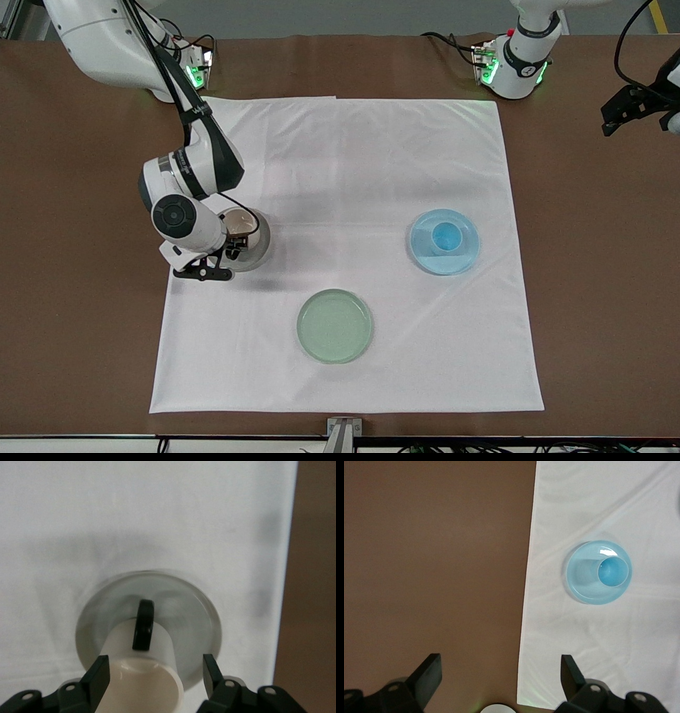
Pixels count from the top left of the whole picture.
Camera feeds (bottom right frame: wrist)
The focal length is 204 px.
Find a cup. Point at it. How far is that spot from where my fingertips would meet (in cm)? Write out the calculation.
Where the fingertips would meet: pixel (500, 666), depth ~ 16.4 cm
Cup: pixel (613, 571), depth ~ 55.2 cm
Ahead = object depth - fingertip depth = 55.2 - 16.4 = 38.8 cm
Right of the fingertips ~ 28.1 cm
Down from the fingertips ~ -11.1 cm
Total distance = sqrt(ahead**2 + right**2 + down**2) = sqrt(38.8**2 + 28.1**2 + (-11.1)**2) = 49.2 cm
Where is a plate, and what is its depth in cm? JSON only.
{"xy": [580, 578], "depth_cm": 59.1}
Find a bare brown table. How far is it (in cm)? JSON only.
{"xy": [502, 671], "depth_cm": 66.0}
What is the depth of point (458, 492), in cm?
57.7
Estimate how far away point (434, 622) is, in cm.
64.6
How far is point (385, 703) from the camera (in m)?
0.092
